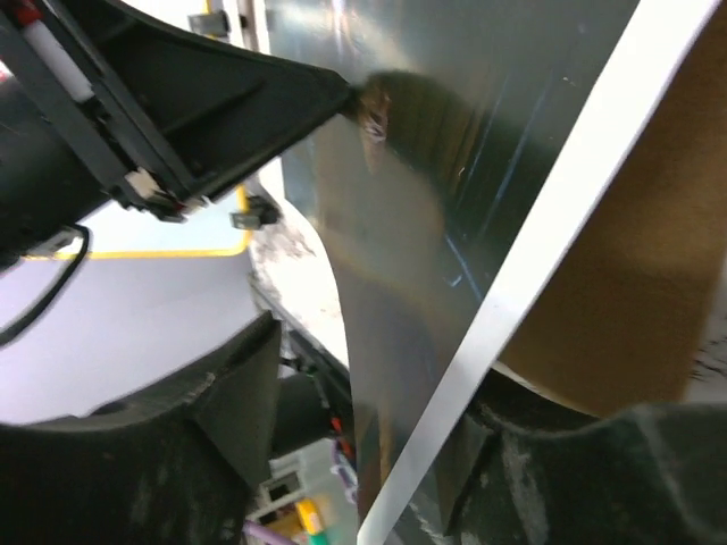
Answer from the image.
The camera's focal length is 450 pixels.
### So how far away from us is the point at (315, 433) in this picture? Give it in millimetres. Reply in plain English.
Measured from the camera, the point at (315, 433) is 377mm away.

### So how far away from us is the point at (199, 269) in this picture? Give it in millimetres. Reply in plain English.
Measured from the camera, the point at (199, 269) is 617mm away.

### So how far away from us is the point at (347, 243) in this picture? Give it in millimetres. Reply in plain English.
Measured from the camera, the point at (347, 243) is 262mm away.

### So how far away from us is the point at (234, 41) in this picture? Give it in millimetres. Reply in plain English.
Measured from the camera, the point at (234, 41) is 337mm away.

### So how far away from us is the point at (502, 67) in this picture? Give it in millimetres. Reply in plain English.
Measured from the camera, the point at (502, 67) is 119mm away.

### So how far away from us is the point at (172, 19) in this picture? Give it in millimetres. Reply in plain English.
Measured from the camera, the point at (172, 19) is 327mm away.

